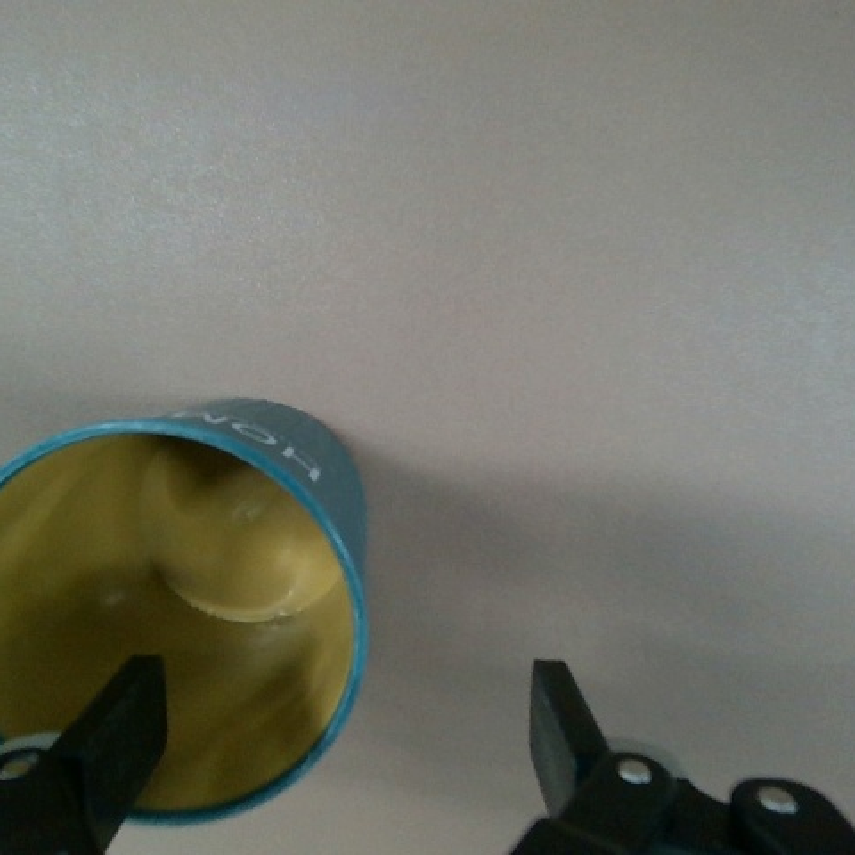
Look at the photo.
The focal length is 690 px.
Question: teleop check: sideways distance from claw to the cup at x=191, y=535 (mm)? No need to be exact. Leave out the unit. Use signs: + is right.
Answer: -58

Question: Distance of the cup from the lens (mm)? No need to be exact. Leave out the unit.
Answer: 228

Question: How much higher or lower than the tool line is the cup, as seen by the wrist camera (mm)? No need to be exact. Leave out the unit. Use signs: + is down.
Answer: -17

